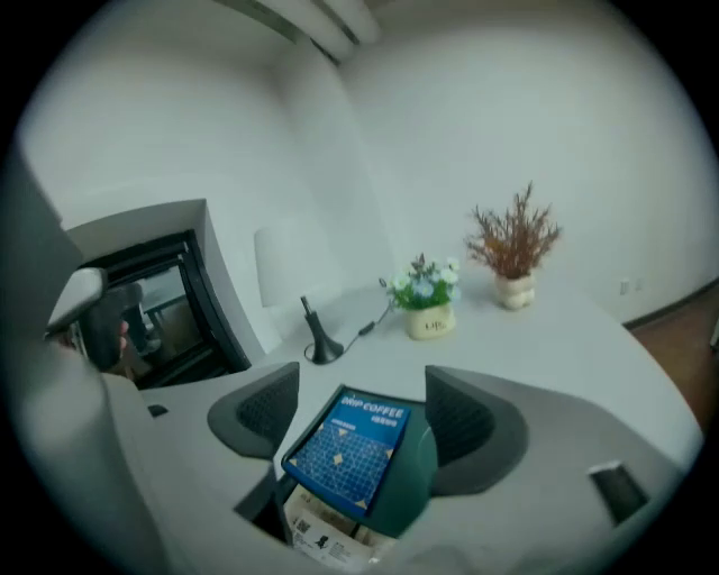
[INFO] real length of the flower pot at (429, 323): 11 centimetres
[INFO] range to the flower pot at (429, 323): 37 centimetres
